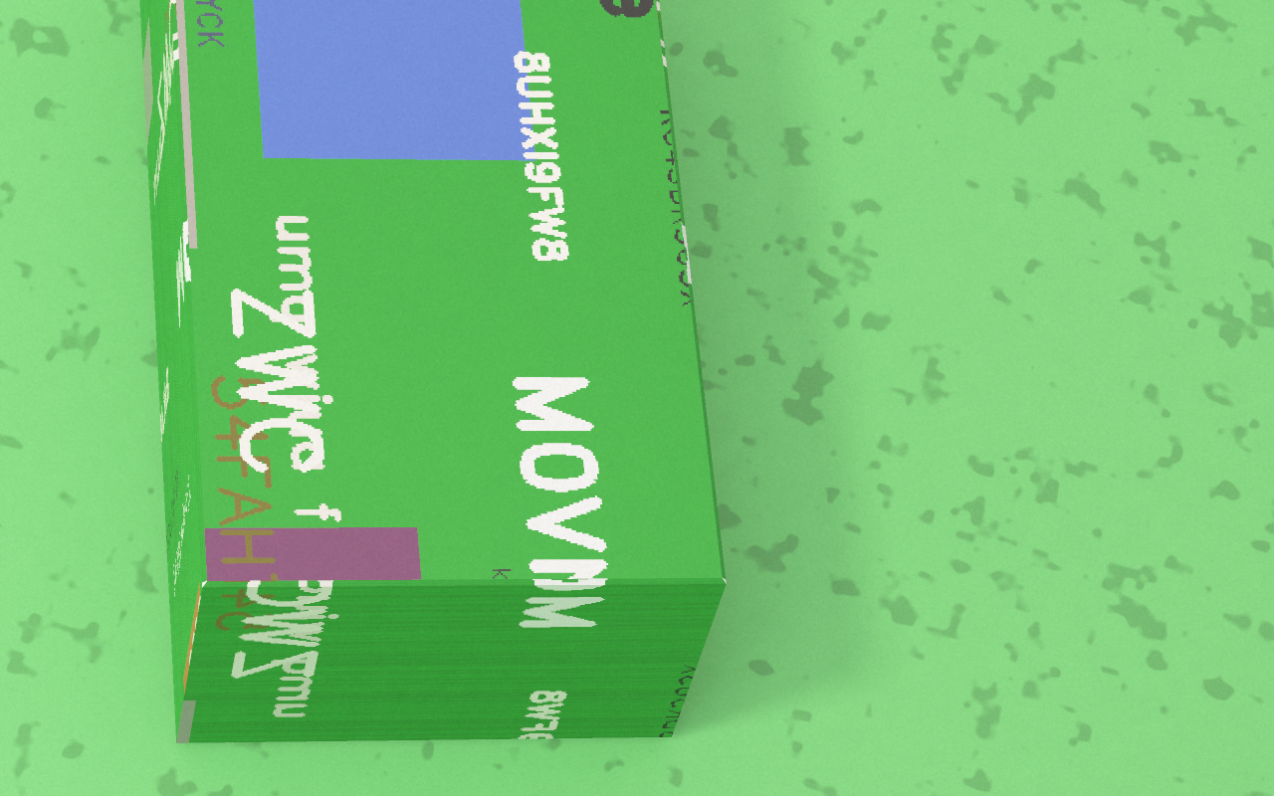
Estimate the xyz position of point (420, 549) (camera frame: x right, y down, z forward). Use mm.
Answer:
(-38, 26, 846)

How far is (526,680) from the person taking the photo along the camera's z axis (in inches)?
34.54

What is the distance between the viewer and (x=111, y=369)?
3.037 feet

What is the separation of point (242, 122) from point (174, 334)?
0.134 ft

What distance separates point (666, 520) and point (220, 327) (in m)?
0.086

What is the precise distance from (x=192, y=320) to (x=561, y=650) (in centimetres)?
8.8

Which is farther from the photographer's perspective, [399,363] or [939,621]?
[939,621]

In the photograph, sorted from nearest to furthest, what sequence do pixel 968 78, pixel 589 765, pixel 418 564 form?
pixel 418 564, pixel 589 765, pixel 968 78

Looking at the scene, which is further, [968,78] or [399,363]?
[968,78]

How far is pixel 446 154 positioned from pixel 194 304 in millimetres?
58

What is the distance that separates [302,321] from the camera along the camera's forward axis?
866mm

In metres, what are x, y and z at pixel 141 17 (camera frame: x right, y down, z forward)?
(-0.098, -0.075, 0.964)

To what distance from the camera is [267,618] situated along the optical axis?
0.848 metres

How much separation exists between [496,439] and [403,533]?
1.03 inches

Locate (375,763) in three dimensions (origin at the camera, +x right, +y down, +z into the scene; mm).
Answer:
(-48, 67, 891)

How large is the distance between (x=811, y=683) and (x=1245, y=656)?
86mm

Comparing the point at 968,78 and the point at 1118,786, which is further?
the point at 968,78

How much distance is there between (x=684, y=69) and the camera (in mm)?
983

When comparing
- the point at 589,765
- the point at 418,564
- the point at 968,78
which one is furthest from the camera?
the point at 968,78

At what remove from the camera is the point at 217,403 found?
0.854m

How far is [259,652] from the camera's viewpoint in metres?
0.859

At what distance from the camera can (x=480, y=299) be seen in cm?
87.4

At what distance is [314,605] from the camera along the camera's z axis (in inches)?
33.29
